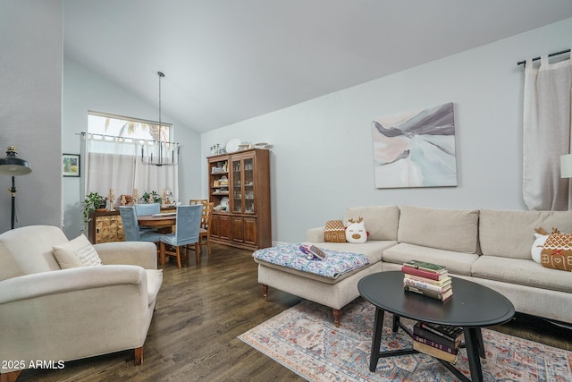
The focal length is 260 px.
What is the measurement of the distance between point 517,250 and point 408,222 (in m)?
0.94

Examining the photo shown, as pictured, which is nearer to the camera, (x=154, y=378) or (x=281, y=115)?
(x=154, y=378)

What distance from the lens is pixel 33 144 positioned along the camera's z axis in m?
2.32

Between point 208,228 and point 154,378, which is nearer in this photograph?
point 154,378

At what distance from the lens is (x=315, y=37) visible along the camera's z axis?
117 inches

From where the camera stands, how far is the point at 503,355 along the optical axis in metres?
1.64

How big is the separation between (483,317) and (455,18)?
2.61 metres

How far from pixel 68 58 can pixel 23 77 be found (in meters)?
3.05

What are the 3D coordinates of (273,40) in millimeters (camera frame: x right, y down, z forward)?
(-158, -1826, 3152)

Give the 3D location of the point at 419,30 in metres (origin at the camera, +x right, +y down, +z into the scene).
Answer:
(1.36, -1.63, 2.64)

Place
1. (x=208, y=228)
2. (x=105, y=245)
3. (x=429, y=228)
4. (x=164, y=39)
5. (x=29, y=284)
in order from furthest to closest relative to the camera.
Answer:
1. (x=208, y=228)
2. (x=164, y=39)
3. (x=429, y=228)
4. (x=105, y=245)
5. (x=29, y=284)

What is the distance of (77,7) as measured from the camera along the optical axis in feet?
11.0

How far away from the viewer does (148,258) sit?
2.28 m

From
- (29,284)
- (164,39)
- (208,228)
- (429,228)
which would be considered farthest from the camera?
(208,228)

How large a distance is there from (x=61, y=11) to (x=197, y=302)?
3073 millimetres

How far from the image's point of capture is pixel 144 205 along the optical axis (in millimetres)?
4652

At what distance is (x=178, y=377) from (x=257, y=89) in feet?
12.5

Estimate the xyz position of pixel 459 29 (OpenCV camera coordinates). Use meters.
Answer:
(1.72, -1.59, 2.56)

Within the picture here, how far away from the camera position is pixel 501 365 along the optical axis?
1549 mm

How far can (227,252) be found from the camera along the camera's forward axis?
4.47 m

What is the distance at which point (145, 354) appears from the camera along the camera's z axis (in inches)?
67.1

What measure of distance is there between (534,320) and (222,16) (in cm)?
416
